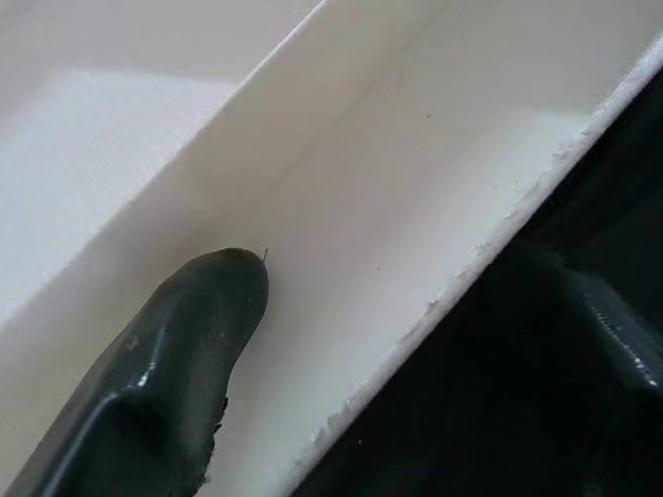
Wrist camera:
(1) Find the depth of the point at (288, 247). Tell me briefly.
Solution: 4.1 inches, roughly.
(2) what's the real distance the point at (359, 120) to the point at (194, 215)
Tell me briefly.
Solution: Straight line: 1.9 inches.
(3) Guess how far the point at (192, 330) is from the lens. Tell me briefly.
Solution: It's 2.6 inches away.
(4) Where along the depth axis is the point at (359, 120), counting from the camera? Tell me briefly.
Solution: I'd say 4.4 inches.
